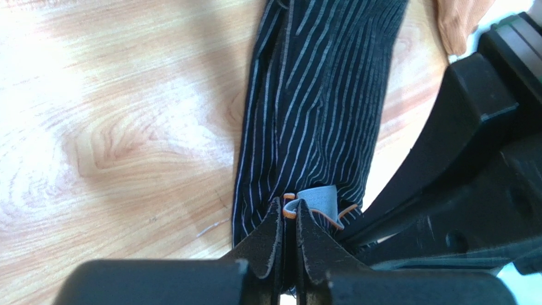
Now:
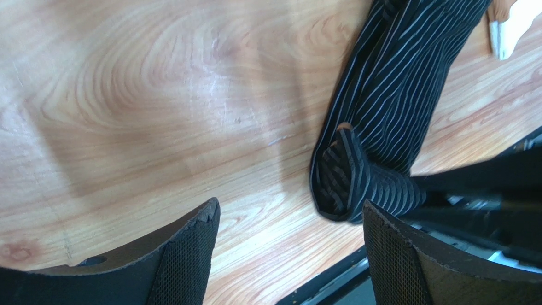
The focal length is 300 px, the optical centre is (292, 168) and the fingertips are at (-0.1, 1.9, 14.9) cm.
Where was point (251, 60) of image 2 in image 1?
[159, 152]
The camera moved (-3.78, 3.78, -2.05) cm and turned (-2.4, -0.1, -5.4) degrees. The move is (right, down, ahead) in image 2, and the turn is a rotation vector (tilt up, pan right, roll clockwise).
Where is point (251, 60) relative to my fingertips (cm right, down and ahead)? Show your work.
Match in image 1: (159, 152)
Lens distortion: small
Corrected for the turn = (159, 152) rotated by (2.4, 0.1, 5.4) degrees = (162, 127)
Disparity in x = 162 − 251 = -89 px
Pixels from centre = 162 − 292 = -130 px
Depth = (focal length × move right − pixels from centre × move ahead) / disparity = (300 × (-3.78) − (-130) × (-2.05)) / (-89) = (-1134 − 266.5) / (-89) = -1400.5 / (-89) = 15.7 cm
Right of the camera = (x − centre x) × depth / focal length = (251 − 292) × 15.7 / 300 = -2.1 cm
Down from the camera = (y − centre y) × depth / focal length = (60 − 168) × 15.7 / 300 = -5.7 cm
From the fingertips = (right, down, depth) − fingertips = (-2.1, -5.7, 15.7) − (-0.1, 1.9, 14.9) = (-2.0, -7.6, 0.8) cm
Would closing now pinch that exact spot? no
